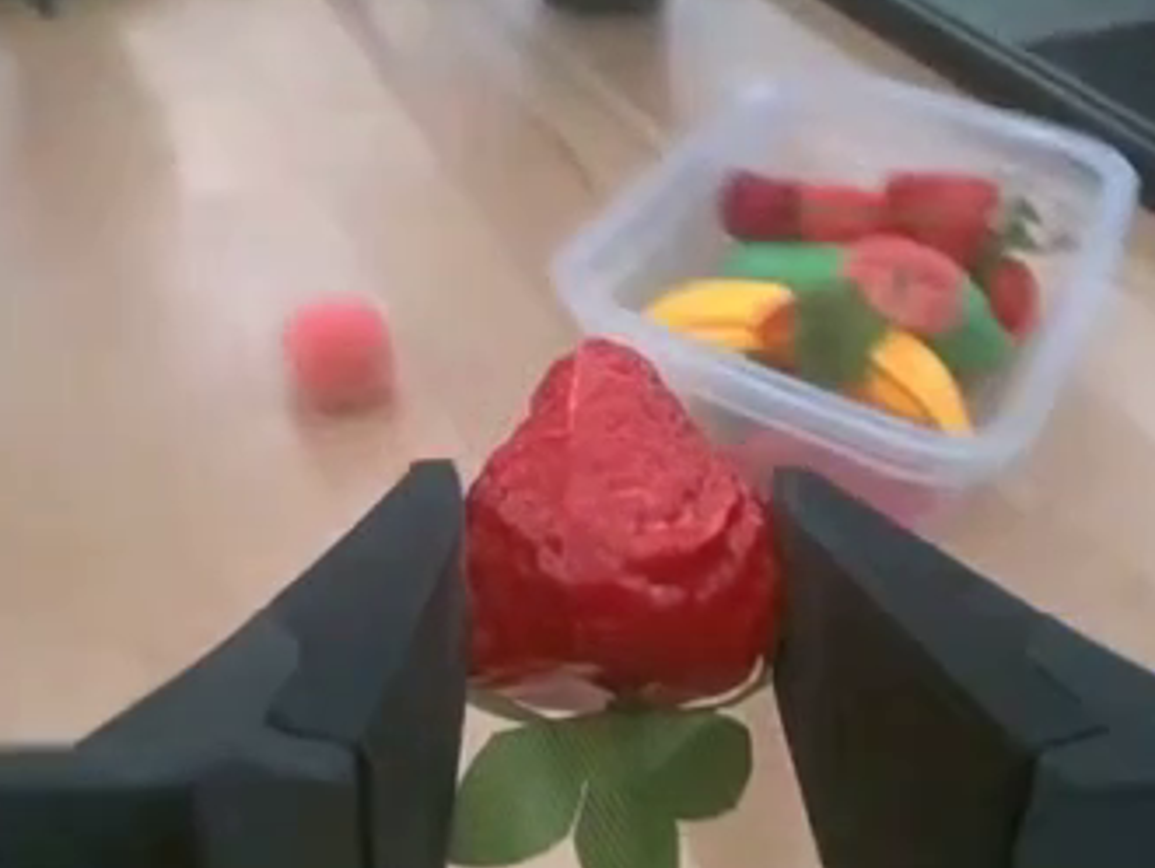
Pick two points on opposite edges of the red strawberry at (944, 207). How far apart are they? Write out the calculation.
Actual span ~ 3.4 cm
Edge pixels: (891, 182), (995, 232)
Apparent span = sqrt((995 - 891)**2 + (232 - 182)**2) = 115 px
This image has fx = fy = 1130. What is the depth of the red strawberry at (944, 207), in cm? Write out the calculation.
Depth = focal length * actual span / apparent span = 1130 * 3.4 / 115 = 33.4 cm
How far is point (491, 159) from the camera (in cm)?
44.1
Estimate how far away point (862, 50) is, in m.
0.54
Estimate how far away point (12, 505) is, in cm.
29.2
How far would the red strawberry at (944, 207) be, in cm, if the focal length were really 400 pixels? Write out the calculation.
Depth = focal length * actual span / apparent span = 400 * 3.4 / 115 = 11.8 cm
